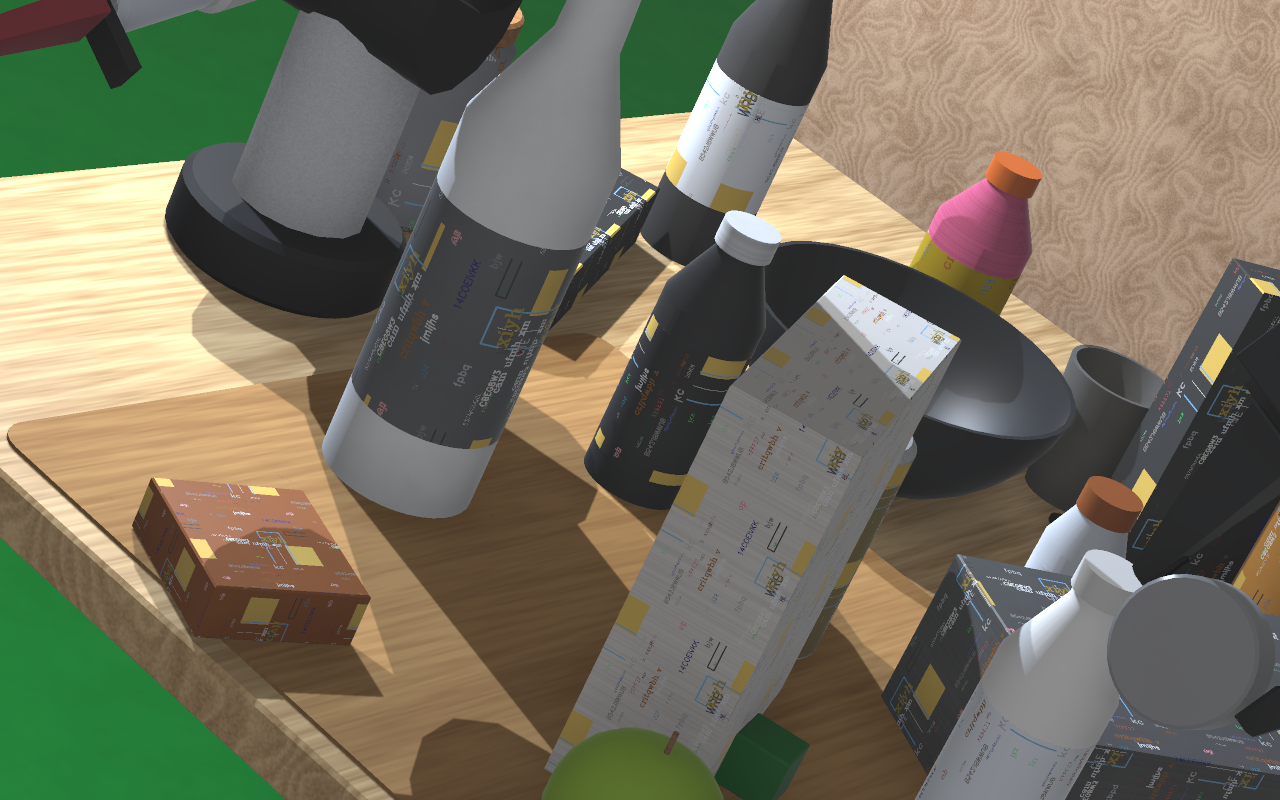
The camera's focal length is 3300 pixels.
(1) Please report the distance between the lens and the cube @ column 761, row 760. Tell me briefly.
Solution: Around 1.44 m.
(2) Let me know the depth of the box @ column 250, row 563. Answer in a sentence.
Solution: The depth is 1.40 m.
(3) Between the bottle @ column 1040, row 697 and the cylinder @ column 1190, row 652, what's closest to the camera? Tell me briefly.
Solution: The cylinder, it seems.
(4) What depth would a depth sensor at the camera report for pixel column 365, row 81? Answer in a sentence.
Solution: It's 1.64 m away.
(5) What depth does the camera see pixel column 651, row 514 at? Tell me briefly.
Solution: About 1.65 m.
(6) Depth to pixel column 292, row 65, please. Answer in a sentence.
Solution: Its depth is about 1.66 m.
